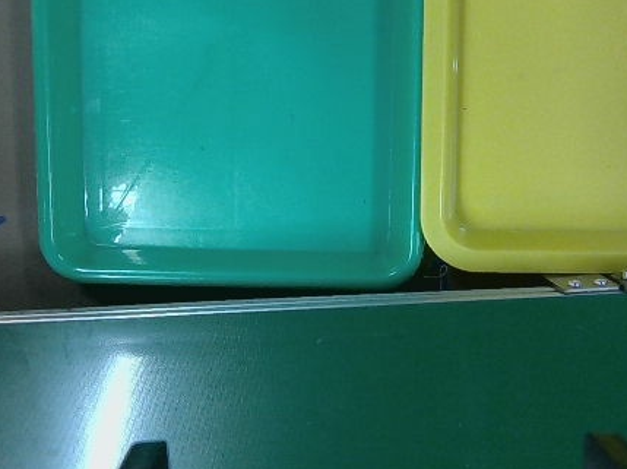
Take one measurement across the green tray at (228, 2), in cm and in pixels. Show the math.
Actual span: about 24.9 cm
Edges: (35, 72), (420, 72)
Span in the image = 420 - 35 = 385 px
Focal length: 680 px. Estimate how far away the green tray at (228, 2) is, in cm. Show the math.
Depth = focal length * actual span / span in the image = 680 * 24.9 / 385 = 44.0 cm
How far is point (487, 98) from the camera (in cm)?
44.5
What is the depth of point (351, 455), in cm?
40.9
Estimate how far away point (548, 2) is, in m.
0.436
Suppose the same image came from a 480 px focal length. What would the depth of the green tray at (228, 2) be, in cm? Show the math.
Depth = focal length * actual span / span in the image = 480 * 24.9 / 385 = 31.0 cm
